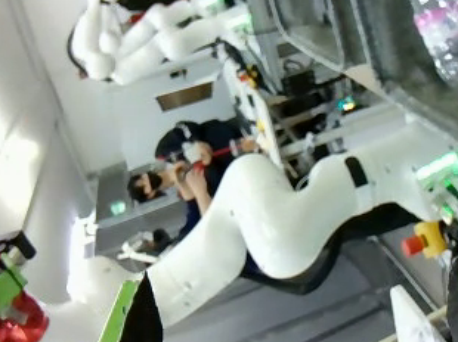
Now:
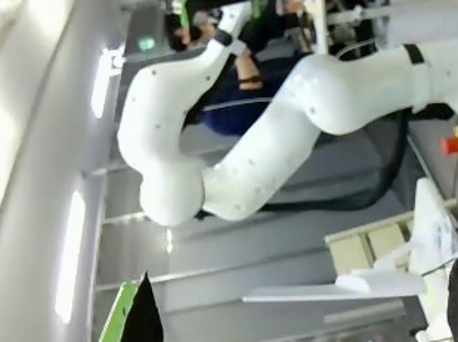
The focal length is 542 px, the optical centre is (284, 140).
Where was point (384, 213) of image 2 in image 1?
[380, 334]
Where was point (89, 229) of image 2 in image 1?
out of view
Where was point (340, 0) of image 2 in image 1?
[292, 131]
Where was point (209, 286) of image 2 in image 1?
out of view
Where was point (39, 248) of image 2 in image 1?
out of view
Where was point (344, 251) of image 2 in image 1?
out of view
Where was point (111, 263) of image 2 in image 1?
out of view
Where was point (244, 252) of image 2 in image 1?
out of view
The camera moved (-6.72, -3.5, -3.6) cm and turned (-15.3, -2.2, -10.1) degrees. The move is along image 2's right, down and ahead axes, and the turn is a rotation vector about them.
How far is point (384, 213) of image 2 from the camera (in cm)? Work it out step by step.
Match in image 1: (380, 334)
Lens distortion: too large to triangulate
Depth by eye ~ 409.2 cm
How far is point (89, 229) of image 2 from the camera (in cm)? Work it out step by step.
Match in image 1: out of view, so can't triangulate
Depth by eye ~ 374.2 cm
